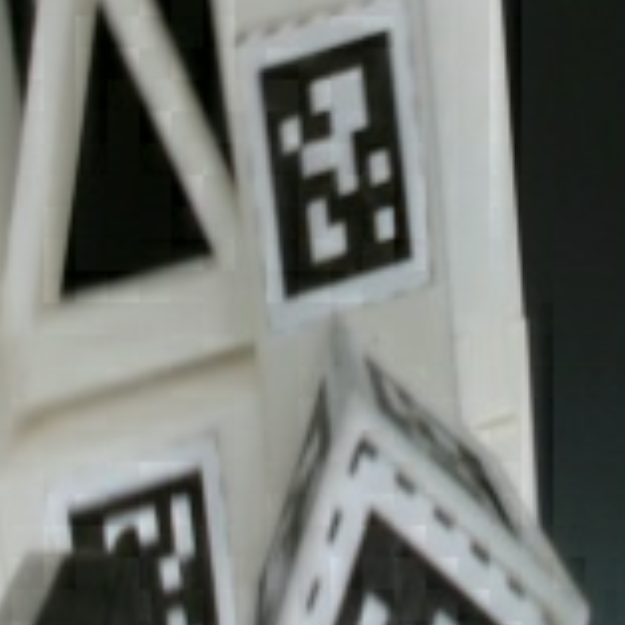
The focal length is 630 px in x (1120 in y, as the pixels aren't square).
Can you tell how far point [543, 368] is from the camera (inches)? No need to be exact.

7in

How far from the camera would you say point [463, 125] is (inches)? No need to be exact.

7in

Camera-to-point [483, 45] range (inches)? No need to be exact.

6in

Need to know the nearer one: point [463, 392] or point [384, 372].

point [384, 372]

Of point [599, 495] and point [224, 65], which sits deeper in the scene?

point [599, 495]

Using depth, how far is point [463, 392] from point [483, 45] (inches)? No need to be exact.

2in

